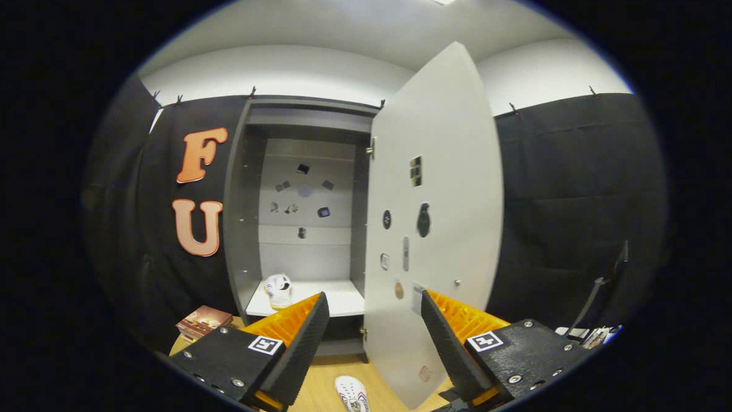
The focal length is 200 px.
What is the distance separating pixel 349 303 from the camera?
527mm

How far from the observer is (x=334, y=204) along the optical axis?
75.6cm

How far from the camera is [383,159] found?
430 millimetres

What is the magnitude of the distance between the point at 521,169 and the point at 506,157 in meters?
0.133

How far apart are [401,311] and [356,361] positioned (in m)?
0.424

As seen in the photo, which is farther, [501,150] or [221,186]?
[501,150]

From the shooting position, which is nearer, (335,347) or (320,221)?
(335,347)

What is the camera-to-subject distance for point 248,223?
0.533 metres

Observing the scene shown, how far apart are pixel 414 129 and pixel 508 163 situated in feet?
3.076

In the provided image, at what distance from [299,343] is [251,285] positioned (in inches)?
22.17

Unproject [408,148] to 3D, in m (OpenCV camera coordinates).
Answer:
(0.071, -0.114, 0.326)

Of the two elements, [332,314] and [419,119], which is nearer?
[419,119]

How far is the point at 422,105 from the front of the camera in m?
0.286

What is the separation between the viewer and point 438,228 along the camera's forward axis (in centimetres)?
24.5

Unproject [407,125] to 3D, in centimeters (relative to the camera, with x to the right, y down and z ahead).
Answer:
(7.3, -16.6, 32.9)

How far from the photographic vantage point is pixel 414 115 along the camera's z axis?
31.0 cm

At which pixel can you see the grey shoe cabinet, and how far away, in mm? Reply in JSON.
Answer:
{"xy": [247, 197], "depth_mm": 524}

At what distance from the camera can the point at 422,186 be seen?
28.5 centimetres

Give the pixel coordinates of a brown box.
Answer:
(203,321)
